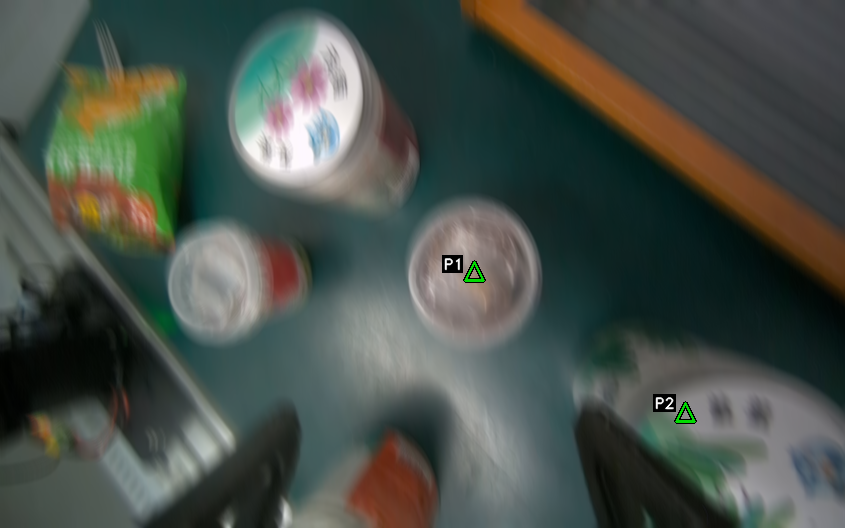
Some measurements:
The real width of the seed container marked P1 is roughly 0.07 metres.
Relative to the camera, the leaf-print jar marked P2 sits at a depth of 0.11 metres.
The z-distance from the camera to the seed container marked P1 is 0.16 metres.
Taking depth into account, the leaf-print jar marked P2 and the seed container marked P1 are 0.10 metres apart.
